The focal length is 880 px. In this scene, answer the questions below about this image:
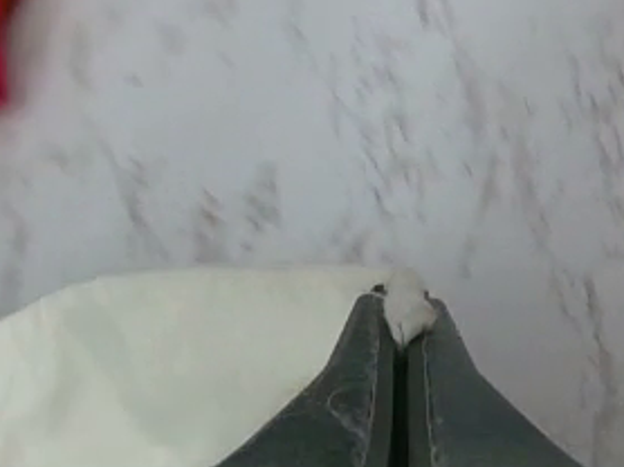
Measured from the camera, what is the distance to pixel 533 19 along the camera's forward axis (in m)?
0.57

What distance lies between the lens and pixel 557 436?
1.524 feet

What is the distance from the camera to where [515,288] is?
0.50 metres

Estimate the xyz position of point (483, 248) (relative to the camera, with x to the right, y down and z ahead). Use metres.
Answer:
(0.104, 0.009, 0.521)

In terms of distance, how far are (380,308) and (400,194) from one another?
42.2 cm

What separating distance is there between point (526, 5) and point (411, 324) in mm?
491

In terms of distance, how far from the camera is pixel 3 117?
721 mm

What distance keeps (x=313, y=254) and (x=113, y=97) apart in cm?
22.5

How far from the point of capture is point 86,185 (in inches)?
25.99

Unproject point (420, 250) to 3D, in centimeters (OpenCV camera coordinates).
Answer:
(6.8, 1.0, 53.6)

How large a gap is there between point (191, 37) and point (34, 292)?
219 millimetres

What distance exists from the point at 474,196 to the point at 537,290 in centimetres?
7.4

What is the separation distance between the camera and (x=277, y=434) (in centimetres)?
9.1

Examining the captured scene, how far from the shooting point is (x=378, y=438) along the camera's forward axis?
0.09 meters

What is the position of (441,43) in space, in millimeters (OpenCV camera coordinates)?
(89, -129, 588)

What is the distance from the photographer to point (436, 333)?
0.406 ft

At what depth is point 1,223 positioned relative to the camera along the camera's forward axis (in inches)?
26.66

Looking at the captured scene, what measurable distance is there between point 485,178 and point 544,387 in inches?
5.33

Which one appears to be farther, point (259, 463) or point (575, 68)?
point (575, 68)
